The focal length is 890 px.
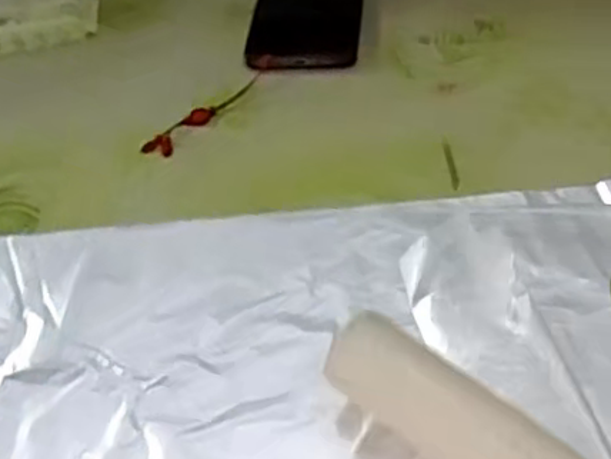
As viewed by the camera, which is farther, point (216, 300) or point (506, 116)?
point (506, 116)

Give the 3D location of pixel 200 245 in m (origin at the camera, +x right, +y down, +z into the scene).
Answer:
(-0.059, 0.009, 0.506)

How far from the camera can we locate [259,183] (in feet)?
1.75

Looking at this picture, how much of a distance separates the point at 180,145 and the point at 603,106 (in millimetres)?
265

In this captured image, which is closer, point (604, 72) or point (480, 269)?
point (480, 269)

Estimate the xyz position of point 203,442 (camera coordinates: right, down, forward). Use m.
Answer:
(-0.048, 0.101, 0.425)

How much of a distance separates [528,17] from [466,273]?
0.868 feet

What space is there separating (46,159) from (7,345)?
14.2 cm

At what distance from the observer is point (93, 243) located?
520 millimetres

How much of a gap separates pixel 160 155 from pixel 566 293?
10.39 inches

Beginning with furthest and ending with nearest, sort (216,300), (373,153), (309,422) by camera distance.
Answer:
(373,153)
(216,300)
(309,422)

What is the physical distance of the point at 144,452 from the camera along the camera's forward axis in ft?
1.40

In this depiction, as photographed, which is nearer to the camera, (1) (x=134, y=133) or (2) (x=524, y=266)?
(2) (x=524, y=266)

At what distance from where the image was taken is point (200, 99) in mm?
587

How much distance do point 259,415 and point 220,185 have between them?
0.530 ft

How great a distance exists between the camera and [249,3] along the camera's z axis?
655 millimetres

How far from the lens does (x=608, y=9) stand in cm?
60.3

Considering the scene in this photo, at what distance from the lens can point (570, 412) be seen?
384mm

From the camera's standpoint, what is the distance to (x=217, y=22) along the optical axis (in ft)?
2.11

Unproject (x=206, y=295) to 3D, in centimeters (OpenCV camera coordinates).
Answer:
(-5.3, 3.5, 47.9)

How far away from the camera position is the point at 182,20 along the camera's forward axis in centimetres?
65.5

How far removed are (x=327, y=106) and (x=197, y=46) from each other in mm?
115

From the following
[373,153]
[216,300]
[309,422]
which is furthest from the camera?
[373,153]
